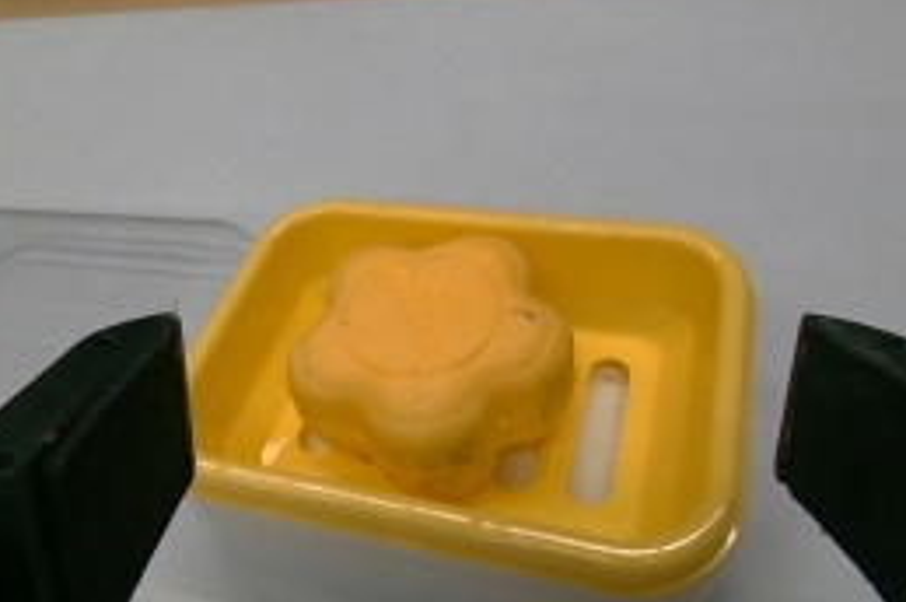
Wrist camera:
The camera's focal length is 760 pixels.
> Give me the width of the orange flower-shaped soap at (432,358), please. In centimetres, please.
Around 5.8cm, I'd say.
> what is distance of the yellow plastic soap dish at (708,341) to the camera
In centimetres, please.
17.1cm or so.
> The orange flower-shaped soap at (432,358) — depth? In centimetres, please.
Looks like 16.1cm.
